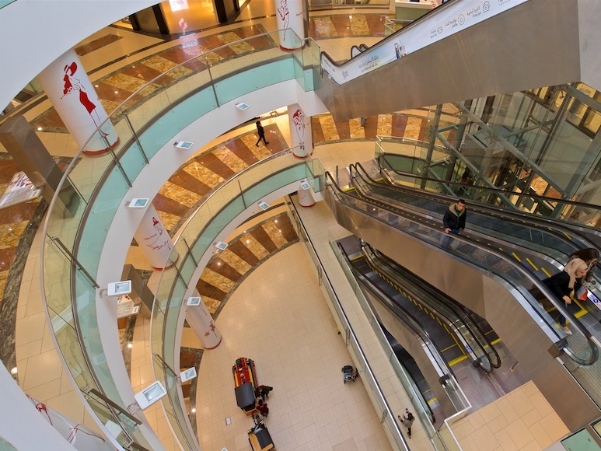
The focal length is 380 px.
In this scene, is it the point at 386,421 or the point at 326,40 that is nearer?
the point at 386,421

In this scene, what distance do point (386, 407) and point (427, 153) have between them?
6.58 m

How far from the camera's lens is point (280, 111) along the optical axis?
48.0 feet

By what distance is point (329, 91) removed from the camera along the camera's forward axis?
874cm

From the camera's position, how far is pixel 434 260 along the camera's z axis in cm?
687

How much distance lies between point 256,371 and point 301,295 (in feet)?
8.92

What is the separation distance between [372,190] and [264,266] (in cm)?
511

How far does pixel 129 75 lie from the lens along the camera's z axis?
9.57m

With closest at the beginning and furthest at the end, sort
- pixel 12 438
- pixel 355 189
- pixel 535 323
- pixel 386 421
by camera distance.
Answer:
pixel 12 438 → pixel 535 323 → pixel 386 421 → pixel 355 189

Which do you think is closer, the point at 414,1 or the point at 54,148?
the point at 54,148

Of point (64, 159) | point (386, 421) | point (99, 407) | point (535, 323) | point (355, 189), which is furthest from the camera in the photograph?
point (355, 189)

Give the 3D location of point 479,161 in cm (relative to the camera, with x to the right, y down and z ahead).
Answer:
(428, -153, 862)

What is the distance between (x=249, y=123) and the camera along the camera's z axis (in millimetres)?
14127

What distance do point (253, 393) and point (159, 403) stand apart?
11.9 ft

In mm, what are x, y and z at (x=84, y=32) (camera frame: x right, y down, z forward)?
(-2794, -2527, 5226)

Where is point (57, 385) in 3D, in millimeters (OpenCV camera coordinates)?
(-2359, 1565, 3941)

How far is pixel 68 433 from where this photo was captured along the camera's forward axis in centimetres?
353

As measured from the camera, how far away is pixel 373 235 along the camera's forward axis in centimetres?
879

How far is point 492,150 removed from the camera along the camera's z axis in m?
8.16

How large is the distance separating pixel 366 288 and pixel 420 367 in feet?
8.78

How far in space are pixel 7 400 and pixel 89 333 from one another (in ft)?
5.72

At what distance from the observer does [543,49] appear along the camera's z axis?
3615 mm

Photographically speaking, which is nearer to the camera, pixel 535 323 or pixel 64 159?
pixel 535 323
